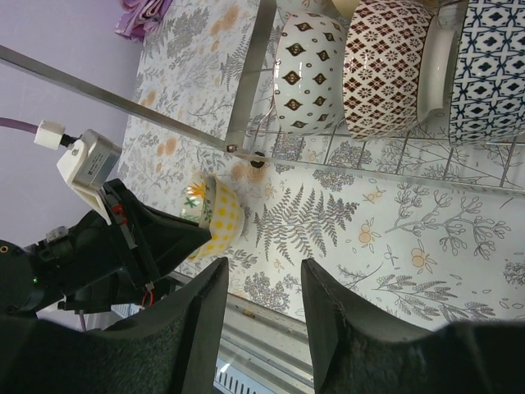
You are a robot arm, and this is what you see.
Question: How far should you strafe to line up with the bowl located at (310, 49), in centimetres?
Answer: 3.6 centimetres to the right

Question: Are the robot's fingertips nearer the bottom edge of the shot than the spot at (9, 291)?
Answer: no

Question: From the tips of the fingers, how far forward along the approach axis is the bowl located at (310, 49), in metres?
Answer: 0.171 metres

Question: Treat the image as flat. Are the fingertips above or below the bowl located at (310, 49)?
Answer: below

